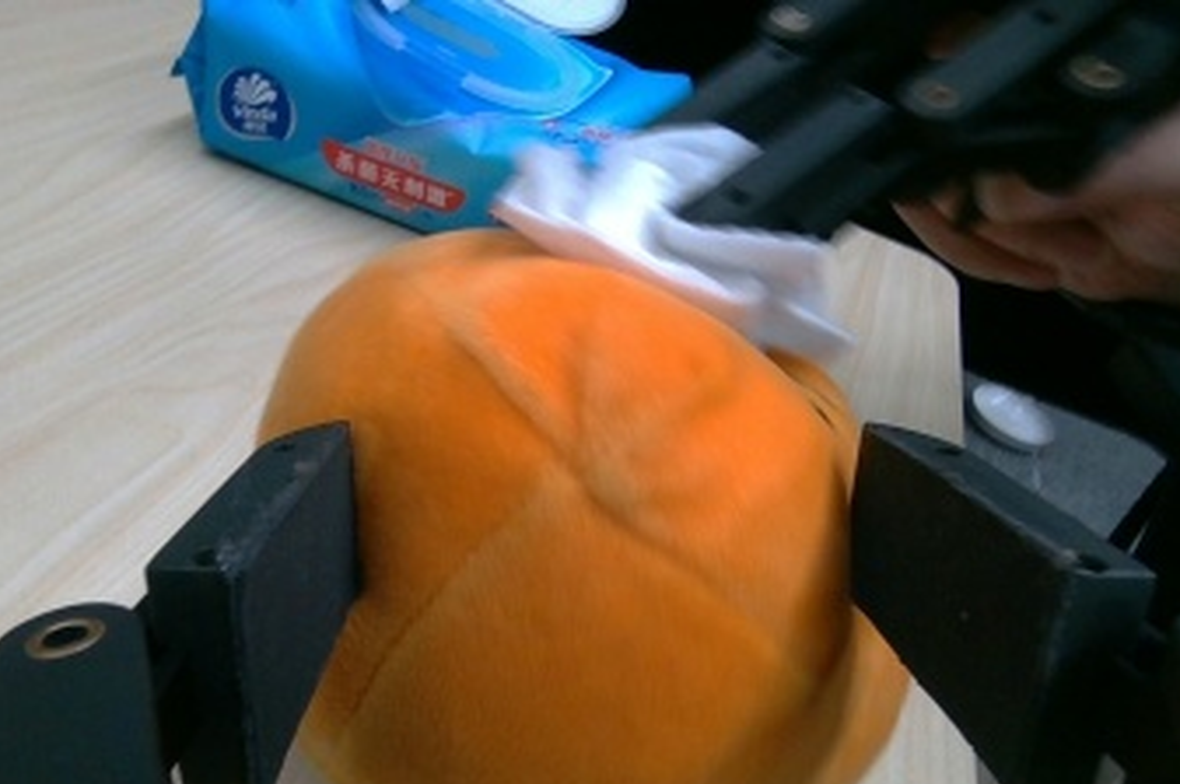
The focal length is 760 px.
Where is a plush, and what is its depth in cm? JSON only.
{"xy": [614, 673], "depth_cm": 8.3}
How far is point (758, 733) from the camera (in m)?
0.086
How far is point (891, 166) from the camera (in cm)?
12.2
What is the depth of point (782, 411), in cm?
9.3
